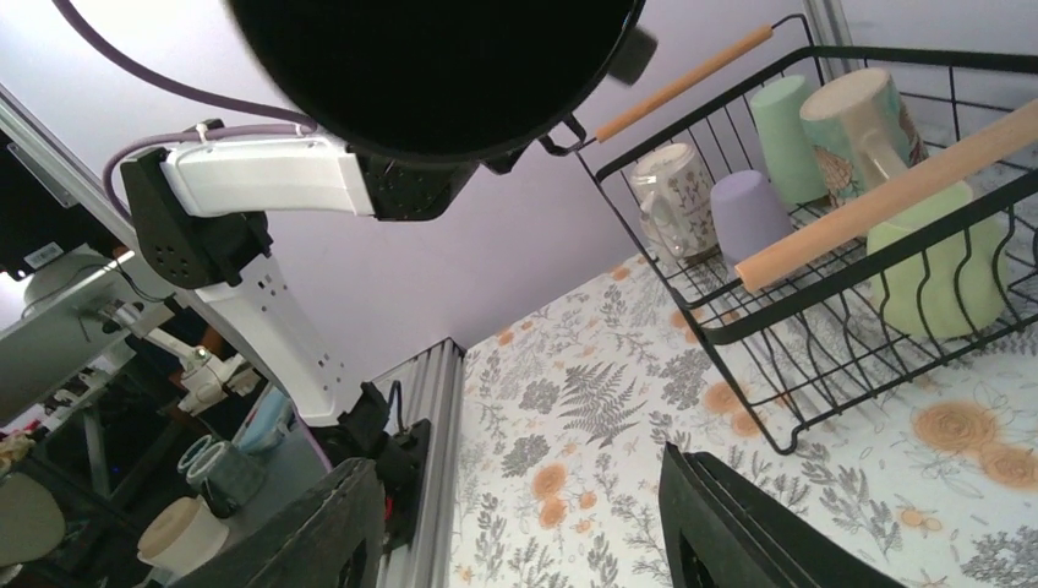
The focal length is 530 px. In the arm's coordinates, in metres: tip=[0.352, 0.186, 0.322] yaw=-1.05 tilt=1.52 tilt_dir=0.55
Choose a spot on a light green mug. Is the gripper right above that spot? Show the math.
Light green mug: pixel (895, 300)
Spot straight below the gripper: below the image
Offset right in the image ≈ 0.183 m
Offset up in the image ≈ 0.287 m
Image right, in the arm's axes = (cos(yaw), sin(yaw)) = (cos(-1.05), sin(-1.05)) = (0.498, -0.867)
Image up, in the arm's axes = (-sin(yaw), cos(yaw)) = (0.867, 0.498)
Move = offset right * image right + offset up * image up = 0.183 * (0.498, -0.867) + 0.287 * (0.867, 0.498) = (0.340, -0.016) m
Target = tip + move = (0.352, 0.186) + (0.340, -0.016) = (0.692, 0.170) m
Length of the move = sqrt(0.340^2 + (-0.016)^2) = 0.340 m
Lined up (within 0.02 m)? 0.340 >= 0.02, so no
